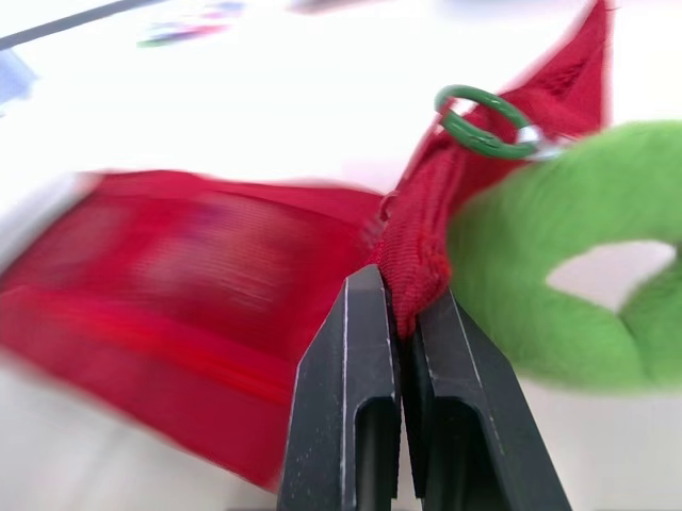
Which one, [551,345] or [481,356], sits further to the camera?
[551,345]

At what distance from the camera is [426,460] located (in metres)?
0.063

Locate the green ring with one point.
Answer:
(486, 118)

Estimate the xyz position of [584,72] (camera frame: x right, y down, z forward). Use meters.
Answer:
(0.061, -0.045, 0.104)

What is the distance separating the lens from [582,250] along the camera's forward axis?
0.088 m

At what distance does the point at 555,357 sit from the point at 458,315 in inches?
1.27

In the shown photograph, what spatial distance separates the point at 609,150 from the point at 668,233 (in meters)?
0.021

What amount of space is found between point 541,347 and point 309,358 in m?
0.052

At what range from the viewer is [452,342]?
0.065m

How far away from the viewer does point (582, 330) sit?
0.084 metres

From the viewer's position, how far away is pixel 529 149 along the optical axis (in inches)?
3.49

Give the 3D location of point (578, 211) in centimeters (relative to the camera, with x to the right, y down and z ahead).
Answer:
(4.9, -0.8, 8.5)

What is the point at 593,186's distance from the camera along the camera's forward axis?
8.3cm

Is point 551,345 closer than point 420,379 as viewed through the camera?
No

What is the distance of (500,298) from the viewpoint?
0.295ft

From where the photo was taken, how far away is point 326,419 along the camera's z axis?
57mm
